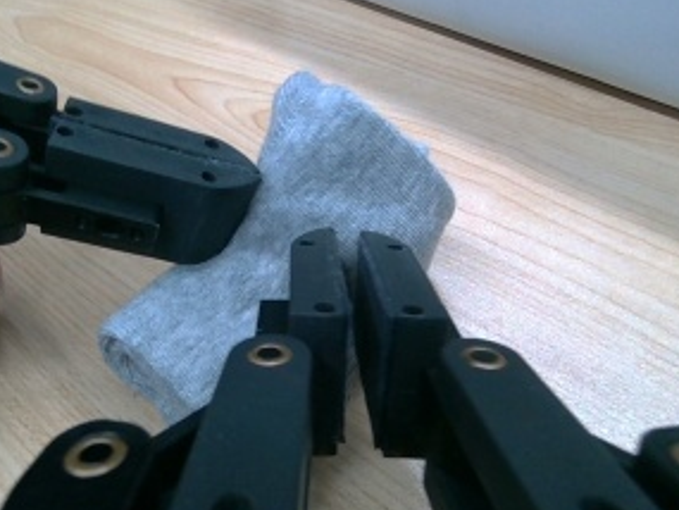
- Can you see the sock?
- yep
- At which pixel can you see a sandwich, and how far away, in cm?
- There isn't a sandwich in this view.
